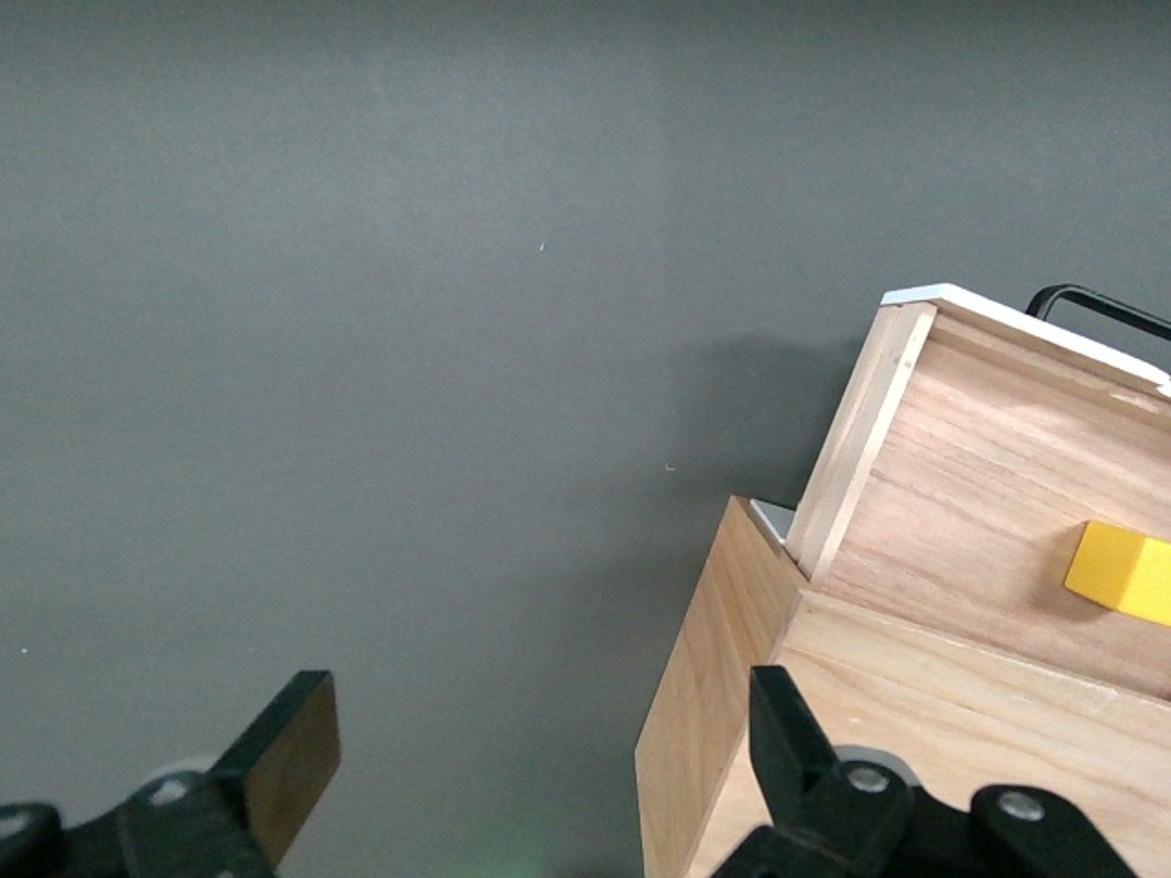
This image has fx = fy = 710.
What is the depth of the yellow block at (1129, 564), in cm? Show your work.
Real span ≈ 4.8 cm
Edges: (1116, 607), (1140, 534)
Span in pixels = √((1140 - 1116)² + (607 - 534)²) = 77 px
Distance from the camera = focal length · real span / span in pixels = 710 · 4.8 / 77 = 44.3 cm
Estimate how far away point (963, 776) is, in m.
0.408
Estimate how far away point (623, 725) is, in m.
0.642
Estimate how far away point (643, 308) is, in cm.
56.5
